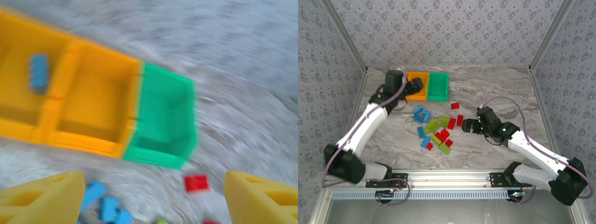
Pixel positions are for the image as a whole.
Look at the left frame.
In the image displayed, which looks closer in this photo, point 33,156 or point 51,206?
point 51,206

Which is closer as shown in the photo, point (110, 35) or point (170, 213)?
point (170, 213)

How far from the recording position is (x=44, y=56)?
318mm

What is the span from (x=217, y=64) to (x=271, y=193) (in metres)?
0.568

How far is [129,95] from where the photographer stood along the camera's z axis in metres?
0.332

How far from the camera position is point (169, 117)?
0.422 meters

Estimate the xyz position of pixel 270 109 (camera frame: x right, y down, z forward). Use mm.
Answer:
(411, -8, 624)

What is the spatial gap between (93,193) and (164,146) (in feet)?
0.557

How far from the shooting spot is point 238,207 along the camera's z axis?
0.256 feet

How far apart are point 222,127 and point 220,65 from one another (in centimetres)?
21.4

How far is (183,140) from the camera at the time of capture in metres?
0.357

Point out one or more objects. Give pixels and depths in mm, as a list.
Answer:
- blue brick (38, 72): 306 mm
- bins (93, 140): 289 mm

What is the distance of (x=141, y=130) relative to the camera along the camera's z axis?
0.378 metres

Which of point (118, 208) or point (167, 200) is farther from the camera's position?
point (167, 200)

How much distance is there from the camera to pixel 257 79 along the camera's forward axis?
0.643 meters

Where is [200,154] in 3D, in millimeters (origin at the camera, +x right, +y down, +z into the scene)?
(114, 99, 424)

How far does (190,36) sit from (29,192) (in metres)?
0.497

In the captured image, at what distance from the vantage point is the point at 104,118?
35.5cm
